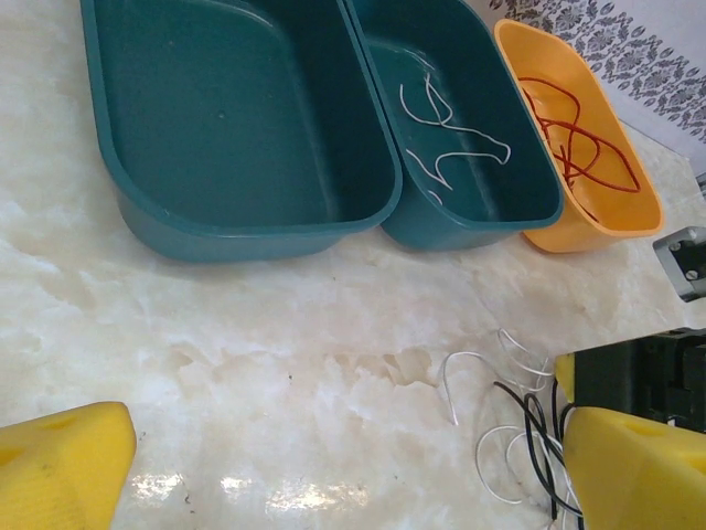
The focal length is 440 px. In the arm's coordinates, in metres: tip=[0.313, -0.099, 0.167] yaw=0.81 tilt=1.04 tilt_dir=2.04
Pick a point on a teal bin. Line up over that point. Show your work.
Teal bin: at (246, 140)
Spot straight below the gripper: (193, 465)
Error right in the picture ≈ -0.001 m
Error up in the picture ≈ 0.204 m
Picture right, in the arm's axes = (cos(yaw), sin(yaw)) = (cos(0.81), sin(0.81)) = (0.689, 0.724)
Picture up, in the arm's axes = (-sin(yaw), cos(yaw)) = (-0.724, 0.689)
Move = error right × picture right + error up × picture up = -0.001 × (0.689, 0.724) + 0.204 × (-0.724, 0.689) = (-0.148, 0.140) m
Goal = tip + move = (0.313, -0.099) + (-0.148, 0.140) = (0.165, 0.041) m
Length of the move = √((-0.148)² + 0.140²) = 0.204 m
Lined up already (within 0.02 m)? 0.204 ≥ 0.02, so no
